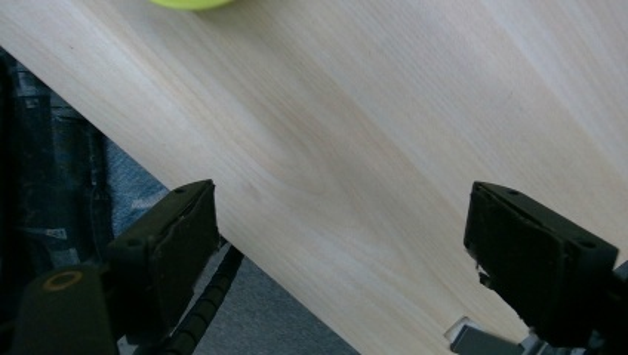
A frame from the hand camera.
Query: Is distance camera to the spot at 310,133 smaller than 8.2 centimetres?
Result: No.
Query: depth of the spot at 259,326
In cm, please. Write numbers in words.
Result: Ninety-one centimetres.
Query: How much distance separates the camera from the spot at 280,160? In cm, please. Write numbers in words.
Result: Eighteen centimetres.
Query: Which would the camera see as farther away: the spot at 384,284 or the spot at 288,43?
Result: The spot at 384,284.
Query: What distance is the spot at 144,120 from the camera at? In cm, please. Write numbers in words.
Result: Seventeen centimetres.
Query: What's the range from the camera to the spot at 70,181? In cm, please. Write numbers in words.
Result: Eighteen centimetres.
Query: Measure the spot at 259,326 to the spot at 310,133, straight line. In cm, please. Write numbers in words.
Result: Eighty-seven centimetres.
